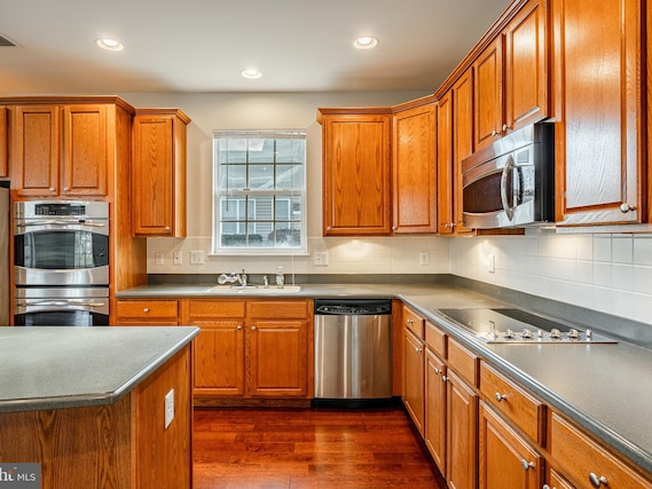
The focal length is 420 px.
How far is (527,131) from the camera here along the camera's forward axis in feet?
5.32

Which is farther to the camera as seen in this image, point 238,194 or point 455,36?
point 238,194

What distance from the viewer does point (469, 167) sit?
234 cm

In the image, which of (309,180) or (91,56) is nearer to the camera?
(91,56)

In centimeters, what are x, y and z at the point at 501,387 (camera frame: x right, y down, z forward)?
(62, 51, 148)

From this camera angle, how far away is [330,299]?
10.5 ft

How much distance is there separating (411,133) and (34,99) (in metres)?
2.89

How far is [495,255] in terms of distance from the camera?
2.88 m

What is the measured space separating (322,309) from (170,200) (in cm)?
155

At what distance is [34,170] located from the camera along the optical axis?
3206mm

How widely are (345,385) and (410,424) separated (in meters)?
0.54

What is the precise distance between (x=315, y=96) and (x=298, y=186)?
817 millimetres

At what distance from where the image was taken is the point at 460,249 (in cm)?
355

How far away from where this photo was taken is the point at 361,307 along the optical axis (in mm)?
3177

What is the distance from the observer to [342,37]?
2.78m

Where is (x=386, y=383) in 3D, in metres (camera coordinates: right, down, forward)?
(0.46, 1.05, 3.17)

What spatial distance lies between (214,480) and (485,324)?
65.8 inches

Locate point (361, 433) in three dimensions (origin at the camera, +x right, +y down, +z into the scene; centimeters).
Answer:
(24, 128, 283)

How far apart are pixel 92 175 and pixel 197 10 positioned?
1.53 metres

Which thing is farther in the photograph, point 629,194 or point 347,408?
point 347,408

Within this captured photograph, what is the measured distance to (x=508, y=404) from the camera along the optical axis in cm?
142

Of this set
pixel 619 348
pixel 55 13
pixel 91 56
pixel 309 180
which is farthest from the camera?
pixel 309 180

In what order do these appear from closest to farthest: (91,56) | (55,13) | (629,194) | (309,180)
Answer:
(629,194) → (55,13) → (91,56) → (309,180)
